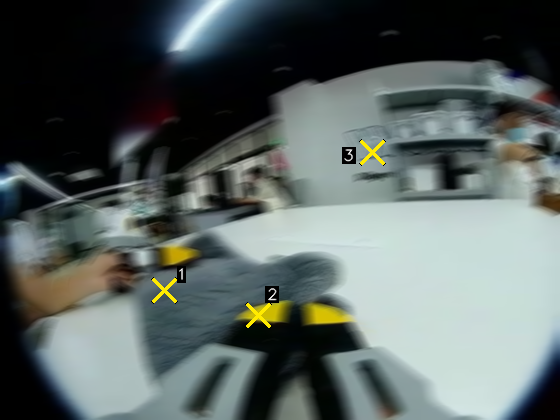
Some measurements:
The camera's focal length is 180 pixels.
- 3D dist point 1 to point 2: 5.3 inches
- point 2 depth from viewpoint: 3.5 inches
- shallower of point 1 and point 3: point 1
